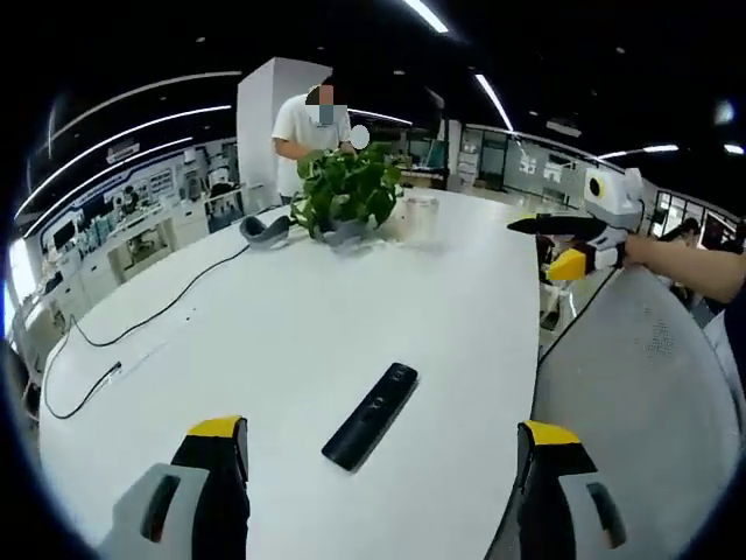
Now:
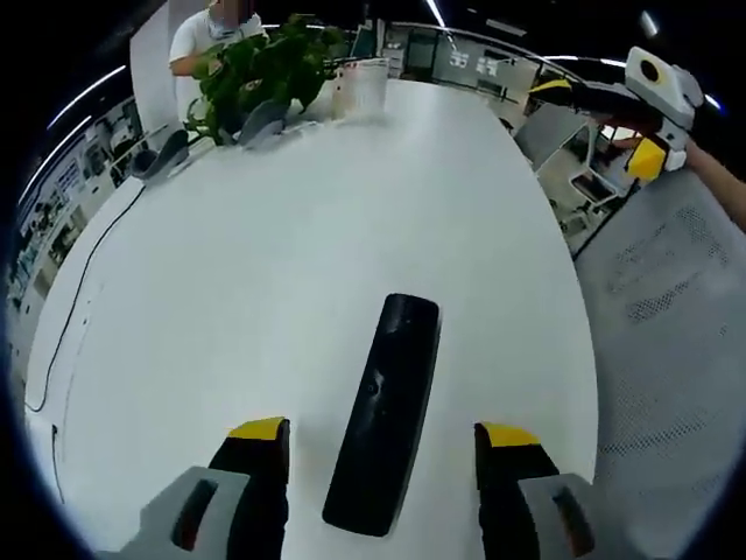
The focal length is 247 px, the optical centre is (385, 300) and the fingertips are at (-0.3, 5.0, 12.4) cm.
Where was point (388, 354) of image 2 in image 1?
[381, 392]
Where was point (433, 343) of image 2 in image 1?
[407, 392]
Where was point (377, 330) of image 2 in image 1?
[380, 376]
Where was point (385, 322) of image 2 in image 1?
[385, 372]
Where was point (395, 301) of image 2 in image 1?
[395, 366]
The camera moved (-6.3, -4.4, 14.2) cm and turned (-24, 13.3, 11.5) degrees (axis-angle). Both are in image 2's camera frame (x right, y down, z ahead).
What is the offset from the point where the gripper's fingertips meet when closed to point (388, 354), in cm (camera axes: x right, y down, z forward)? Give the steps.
In image 1: (381, 392)
Lens distortion: too large to triangulate
Estimated depth ~ 14.9 cm
Right of the camera = (x - centre x) * depth / focal length = (388 - 385) * 14.9 / 247 = 0.2 cm
Down from the camera = (y - centre y) * depth / focal length = (354 - 300) * 14.9 / 247 = 3.3 cm
From the fingertips = (right, down, depth) - fingertips = (0.2, 3.3, 14.9) - (-0.3, 5.0, 12.4) = (0.5, -1.7, 2.5) cm
Between the fingers? no
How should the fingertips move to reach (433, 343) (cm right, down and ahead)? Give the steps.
In image 1: (407, 392)
Lens distortion: small
Corrected for the turn = (407, 392) rotated by (24, -13.3, -11.5) degrees = (356, 285)
Parallax in x = 356 - 433 = -77 px
Pixels from centre = 356 - 385 = -29 px
Depth = (focal length * move right - pixels from centre * move ahead) / parallax = (247 * (-6.3) - (-29) * 14.2) / (-77) = (-1556.1 - (-411.8)) / (-77) = -1144.3 / (-77) = 14.9 cm
Right of the camera = (x - centre x) * depth / focal length = (433 - 385) * 14.9 / 247 = 2.9 cm
Down from the camera = (y - centre y) * depth / focal length = (343 - 300) * 14.9 / 247 = 2.6 cm
From the fingertips = (right, down, depth) - fingertips = (2.9, 2.6, 14.9) - (-0.3, 5.0, 12.4) = (3.2, -2.4, 2.5) cm
Between the fingers? no
